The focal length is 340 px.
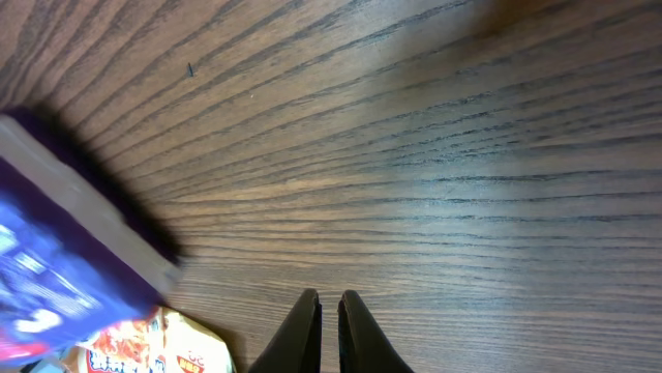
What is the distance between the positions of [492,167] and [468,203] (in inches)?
0.69

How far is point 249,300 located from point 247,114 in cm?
14.6

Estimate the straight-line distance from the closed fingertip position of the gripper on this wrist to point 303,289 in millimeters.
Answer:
107

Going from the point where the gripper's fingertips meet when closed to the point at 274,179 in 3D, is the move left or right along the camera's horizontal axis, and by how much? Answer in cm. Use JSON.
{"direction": "left", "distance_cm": 2.4}

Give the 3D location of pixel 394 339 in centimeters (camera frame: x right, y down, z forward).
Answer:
(3.9, 8.9, 19.4)

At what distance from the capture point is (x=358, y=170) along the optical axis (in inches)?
5.18

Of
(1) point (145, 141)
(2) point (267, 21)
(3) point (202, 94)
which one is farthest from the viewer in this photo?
(1) point (145, 141)

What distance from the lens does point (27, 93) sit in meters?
0.18

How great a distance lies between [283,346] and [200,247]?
0.544ft

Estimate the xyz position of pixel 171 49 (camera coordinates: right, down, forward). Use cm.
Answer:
(-6.1, -5.3, 13.0)

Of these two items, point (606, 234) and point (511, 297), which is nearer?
point (606, 234)

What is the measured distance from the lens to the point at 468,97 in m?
0.10

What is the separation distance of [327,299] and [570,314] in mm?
117

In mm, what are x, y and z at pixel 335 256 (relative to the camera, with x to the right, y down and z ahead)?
(4, 36, 168)

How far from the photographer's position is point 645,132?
90mm

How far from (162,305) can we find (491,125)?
0.990 feet

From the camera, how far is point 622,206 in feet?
0.34

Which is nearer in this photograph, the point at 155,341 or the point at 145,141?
the point at 145,141

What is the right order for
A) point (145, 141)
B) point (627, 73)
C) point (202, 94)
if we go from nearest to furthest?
point (627, 73), point (202, 94), point (145, 141)

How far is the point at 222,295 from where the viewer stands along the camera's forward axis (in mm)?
242

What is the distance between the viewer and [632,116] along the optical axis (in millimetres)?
89

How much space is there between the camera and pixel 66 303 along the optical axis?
196 mm

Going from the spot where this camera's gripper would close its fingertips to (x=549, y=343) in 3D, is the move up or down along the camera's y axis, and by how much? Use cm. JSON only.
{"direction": "down", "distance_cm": 3.7}

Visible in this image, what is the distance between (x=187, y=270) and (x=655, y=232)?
9.74 inches

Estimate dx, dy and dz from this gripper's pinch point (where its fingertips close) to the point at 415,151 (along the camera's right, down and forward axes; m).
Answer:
(0.031, -0.047, 0.023)

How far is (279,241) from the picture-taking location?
0.18 metres

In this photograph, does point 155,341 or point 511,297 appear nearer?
point 511,297
